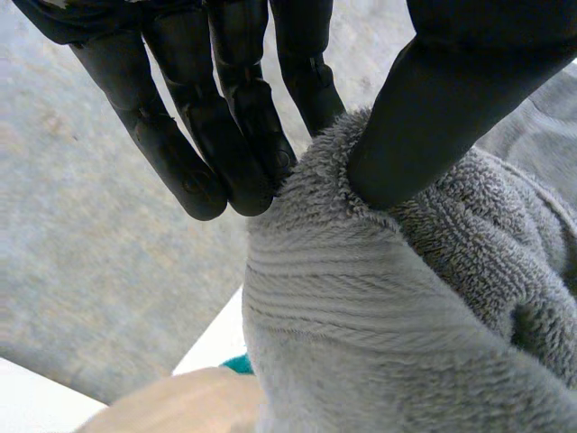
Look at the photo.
1. What is the distance between the camera and point (132, 331)? Reply in plain English.
Around 24.0 inches.
2. How far away does point (85, 407) sit from the point where this was shot? Reply in plain English.
About 22.9 inches.
3. Camera distance of point (227, 315)? Reply in plain English.
I'd estimate 25.7 inches.
4. How far does the camera sit from point (81, 127)? Reply in plain English.
Maybe 20.9 inches.
5. Compute the depth of point (141, 157) in camera coordinates. Reply in plain English.
Looks like 22.6 inches.
6. Camera-to-point (48, 373) range? Reply in plain English.
Its depth is about 22.2 inches.
7. How far away does point (15, 231) sit from the point where this was shot? Reply in plain English.
The camera is 20.3 inches from point (15, 231).
8. Estimate the true distance between point (85, 407) and point (15, 231). Reply in plain English.
About 12.1 inches apart.
